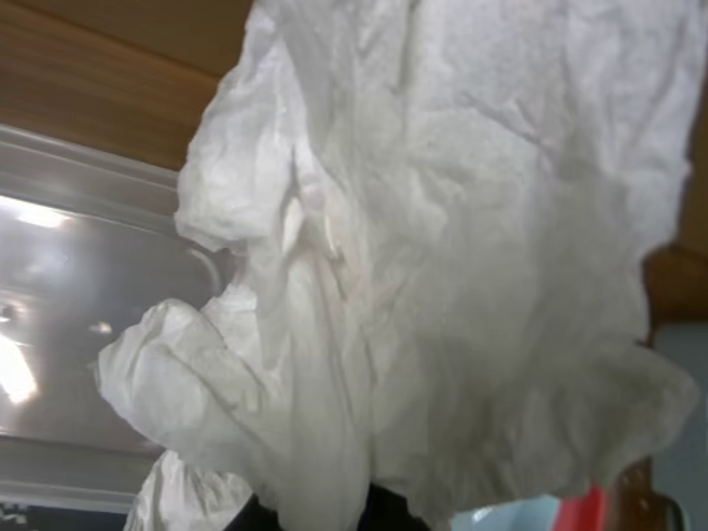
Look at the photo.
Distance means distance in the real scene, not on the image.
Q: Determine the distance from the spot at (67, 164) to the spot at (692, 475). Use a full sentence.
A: The distance of the spot at (67, 164) from the spot at (692, 475) is about 21.8 inches.
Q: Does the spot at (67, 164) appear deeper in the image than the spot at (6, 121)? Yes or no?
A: No
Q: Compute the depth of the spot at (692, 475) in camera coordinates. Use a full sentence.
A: From where the picture was taken, the spot at (692, 475) is about 17.0 inches away.
